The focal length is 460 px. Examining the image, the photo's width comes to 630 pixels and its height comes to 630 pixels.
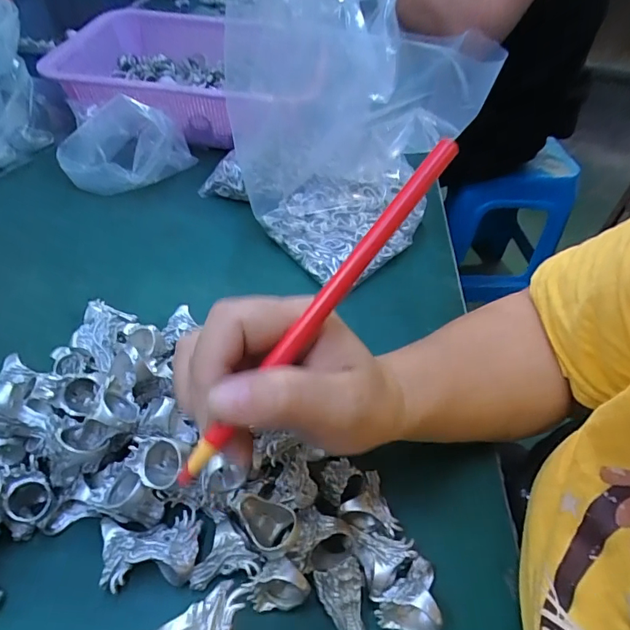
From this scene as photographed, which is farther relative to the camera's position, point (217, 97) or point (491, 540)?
point (217, 97)

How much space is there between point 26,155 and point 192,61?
0.261 meters

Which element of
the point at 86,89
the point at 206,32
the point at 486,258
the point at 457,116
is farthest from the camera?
the point at 486,258

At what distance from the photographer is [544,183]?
96.4 centimetres

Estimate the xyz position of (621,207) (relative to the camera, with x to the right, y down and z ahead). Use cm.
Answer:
(91.4, -31.9, 135.7)

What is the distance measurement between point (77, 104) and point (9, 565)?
45.8cm

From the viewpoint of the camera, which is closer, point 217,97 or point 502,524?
point 502,524

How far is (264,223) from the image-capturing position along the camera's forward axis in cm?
44.5

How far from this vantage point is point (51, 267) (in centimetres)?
40.5

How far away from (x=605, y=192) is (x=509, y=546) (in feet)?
5.279

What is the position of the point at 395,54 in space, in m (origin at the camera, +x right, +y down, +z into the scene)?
(0.056, -0.180, 0.314)

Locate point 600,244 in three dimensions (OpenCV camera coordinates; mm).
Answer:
(176, -44, 280)

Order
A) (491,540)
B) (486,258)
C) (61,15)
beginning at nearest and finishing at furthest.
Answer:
(491,540)
(61,15)
(486,258)

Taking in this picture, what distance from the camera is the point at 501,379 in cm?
26.5

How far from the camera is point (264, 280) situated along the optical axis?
1.384 ft

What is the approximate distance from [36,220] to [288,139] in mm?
261

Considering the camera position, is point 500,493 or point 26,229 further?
point 26,229

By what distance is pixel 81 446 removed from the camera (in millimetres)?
253

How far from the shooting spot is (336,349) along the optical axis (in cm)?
19.1

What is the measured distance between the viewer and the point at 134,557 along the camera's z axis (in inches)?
9.12

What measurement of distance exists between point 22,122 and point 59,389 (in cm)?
41.0

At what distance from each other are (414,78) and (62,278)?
1.093ft

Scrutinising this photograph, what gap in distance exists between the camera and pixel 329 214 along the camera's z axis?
429 millimetres
